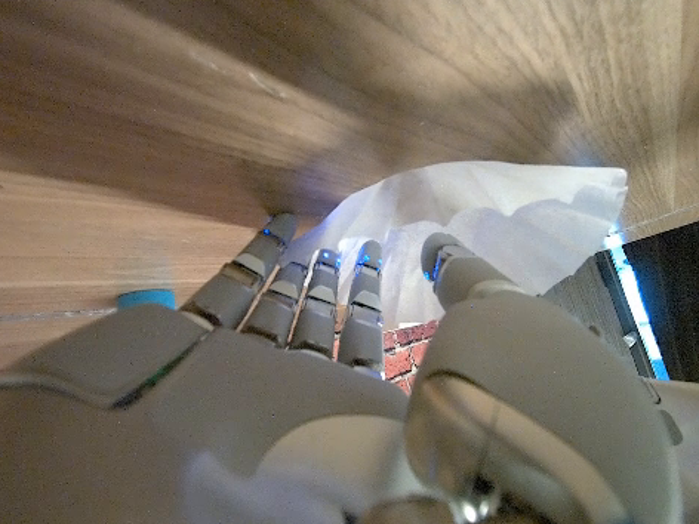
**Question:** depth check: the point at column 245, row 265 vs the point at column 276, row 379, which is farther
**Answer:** The point at column 245, row 265.

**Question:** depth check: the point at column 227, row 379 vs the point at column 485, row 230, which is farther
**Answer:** The point at column 485, row 230.

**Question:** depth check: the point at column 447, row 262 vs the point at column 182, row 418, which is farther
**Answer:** The point at column 447, row 262.

